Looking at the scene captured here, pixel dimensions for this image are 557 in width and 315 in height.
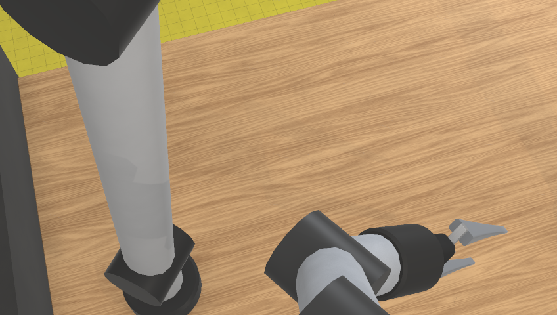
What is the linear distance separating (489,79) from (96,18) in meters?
0.865

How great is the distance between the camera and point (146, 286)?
0.788m

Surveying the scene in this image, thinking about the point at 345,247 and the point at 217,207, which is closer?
the point at 345,247

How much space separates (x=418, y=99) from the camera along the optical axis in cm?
106.7

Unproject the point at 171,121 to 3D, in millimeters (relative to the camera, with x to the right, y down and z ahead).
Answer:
(-160, -53, 1053)

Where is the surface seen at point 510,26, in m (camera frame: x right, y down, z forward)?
(0.373, -0.210, 1.132)

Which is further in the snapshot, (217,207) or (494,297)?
(217,207)

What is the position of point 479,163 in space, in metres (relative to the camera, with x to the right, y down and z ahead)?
(0.290, 0.009, 1.014)

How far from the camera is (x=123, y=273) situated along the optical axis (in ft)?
2.586

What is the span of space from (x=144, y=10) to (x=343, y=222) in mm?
667

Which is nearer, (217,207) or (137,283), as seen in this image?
(137,283)

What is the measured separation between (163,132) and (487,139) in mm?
647

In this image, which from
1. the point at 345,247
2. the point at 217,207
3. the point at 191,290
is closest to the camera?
the point at 345,247

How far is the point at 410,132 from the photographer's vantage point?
1.040m

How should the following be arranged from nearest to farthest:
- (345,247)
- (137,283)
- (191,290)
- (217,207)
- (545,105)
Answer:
(345,247), (137,283), (191,290), (217,207), (545,105)

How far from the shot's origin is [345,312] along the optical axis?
0.400m

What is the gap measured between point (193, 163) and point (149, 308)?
0.754ft

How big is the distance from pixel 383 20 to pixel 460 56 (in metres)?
0.137

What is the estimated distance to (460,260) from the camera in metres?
0.823

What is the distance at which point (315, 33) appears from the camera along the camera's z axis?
1129mm

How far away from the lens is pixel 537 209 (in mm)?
979

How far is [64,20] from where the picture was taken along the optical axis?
339 millimetres

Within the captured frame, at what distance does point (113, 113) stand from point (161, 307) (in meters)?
0.487
